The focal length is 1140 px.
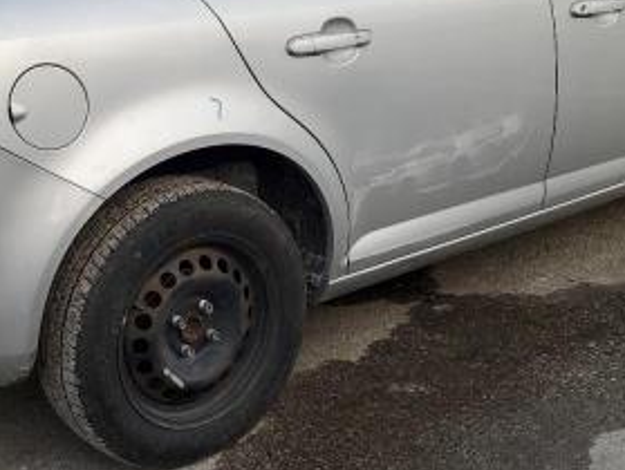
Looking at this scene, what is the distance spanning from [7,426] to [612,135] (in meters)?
2.07

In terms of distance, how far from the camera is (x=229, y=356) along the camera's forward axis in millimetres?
2865

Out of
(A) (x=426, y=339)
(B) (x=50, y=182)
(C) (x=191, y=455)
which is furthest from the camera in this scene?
(A) (x=426, y=339)

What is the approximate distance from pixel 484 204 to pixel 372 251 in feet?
1.47

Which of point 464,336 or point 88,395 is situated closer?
point 88,395

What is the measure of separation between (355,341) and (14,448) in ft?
3.66

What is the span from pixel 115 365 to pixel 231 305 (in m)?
0.37

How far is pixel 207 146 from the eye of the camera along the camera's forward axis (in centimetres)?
262

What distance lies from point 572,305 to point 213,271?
4.91 ft

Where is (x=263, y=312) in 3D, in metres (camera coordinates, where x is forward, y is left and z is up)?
(2.89, 0.13, -0.19)

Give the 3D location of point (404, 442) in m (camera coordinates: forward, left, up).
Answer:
(2.96, -0.23, -0.53)

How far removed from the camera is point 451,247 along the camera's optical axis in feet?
11.1

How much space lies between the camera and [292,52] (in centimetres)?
274

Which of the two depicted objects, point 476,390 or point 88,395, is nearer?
point 88,395

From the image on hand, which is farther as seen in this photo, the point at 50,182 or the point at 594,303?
the point at 594,303

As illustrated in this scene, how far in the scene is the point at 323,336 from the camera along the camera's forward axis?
360cm

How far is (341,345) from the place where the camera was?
11.6 feet

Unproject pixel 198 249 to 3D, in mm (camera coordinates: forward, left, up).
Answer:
(2705, 273, -34)

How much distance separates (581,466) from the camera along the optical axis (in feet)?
9.31

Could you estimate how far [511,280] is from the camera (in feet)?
13.1

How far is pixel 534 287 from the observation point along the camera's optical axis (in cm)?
393

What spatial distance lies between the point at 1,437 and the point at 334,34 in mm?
1374

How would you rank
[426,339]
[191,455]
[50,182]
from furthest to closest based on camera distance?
[426,339]
[191,455]
[50,182]
